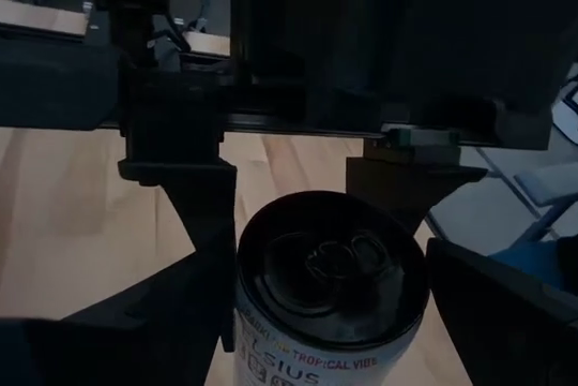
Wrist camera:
The Euclidean distance from the gripper fingertips to the can seen at 332,285 is 2.2cm.
